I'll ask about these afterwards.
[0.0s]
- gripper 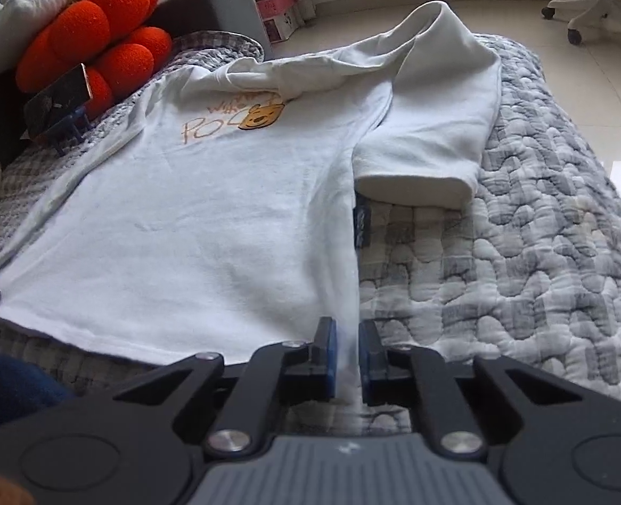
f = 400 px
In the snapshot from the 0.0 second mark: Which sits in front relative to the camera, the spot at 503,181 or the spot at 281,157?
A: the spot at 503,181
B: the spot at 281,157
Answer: A
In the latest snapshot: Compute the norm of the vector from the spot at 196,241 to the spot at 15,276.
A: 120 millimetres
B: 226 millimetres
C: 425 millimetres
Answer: B
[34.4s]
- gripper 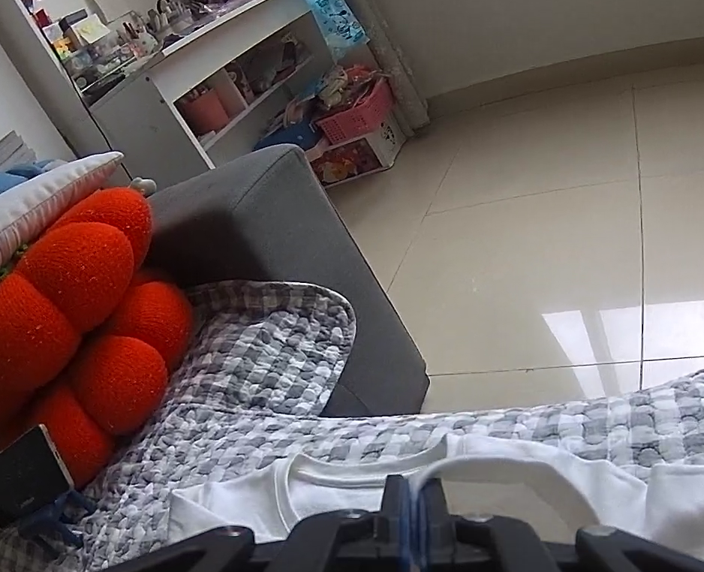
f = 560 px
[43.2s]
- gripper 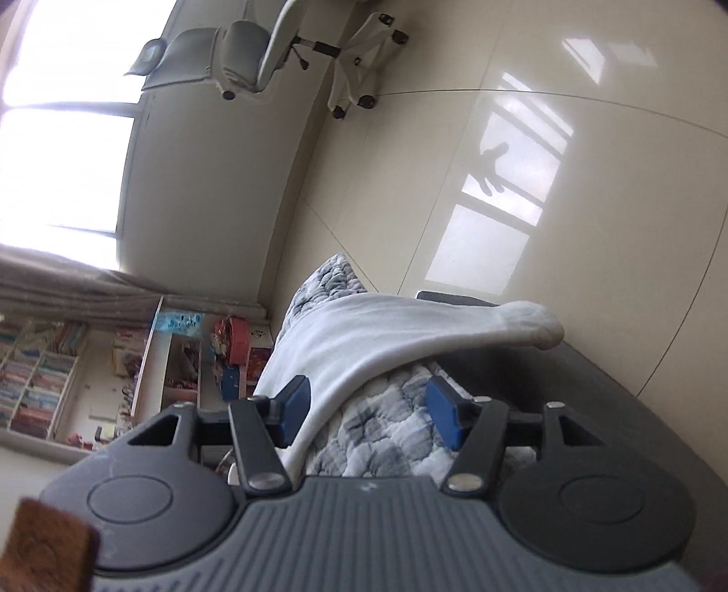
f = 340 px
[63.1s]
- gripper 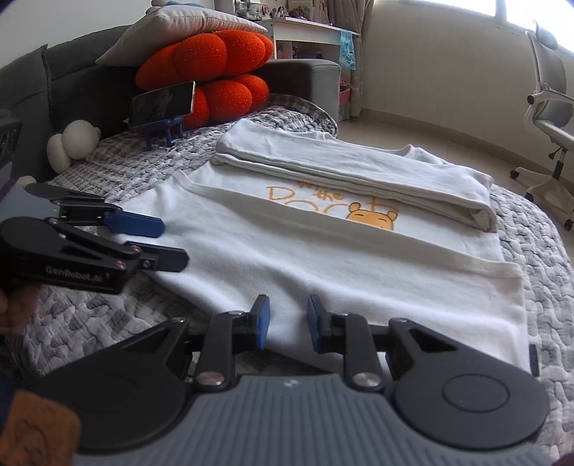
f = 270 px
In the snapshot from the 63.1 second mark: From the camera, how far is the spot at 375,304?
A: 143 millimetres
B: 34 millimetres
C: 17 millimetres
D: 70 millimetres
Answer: A
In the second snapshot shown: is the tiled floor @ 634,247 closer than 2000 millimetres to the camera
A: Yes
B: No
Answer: A
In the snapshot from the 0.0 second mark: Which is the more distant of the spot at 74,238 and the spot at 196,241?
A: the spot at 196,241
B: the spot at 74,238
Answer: B
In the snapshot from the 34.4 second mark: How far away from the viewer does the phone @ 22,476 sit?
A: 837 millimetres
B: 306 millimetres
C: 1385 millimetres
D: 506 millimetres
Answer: D
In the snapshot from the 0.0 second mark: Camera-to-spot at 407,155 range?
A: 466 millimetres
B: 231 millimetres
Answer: B
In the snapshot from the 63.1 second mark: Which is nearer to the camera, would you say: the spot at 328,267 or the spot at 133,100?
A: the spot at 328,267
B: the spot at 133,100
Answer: A
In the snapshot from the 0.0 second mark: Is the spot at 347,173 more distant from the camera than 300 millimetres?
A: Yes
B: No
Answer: B
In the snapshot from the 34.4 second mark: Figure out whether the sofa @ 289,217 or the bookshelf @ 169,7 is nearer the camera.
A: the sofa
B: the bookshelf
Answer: A
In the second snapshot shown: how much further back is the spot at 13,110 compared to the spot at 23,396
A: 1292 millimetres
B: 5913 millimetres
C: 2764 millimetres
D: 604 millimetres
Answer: D
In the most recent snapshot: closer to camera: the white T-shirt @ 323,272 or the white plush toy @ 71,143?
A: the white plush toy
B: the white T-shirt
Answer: B
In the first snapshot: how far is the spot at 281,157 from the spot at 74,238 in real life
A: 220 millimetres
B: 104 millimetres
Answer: A
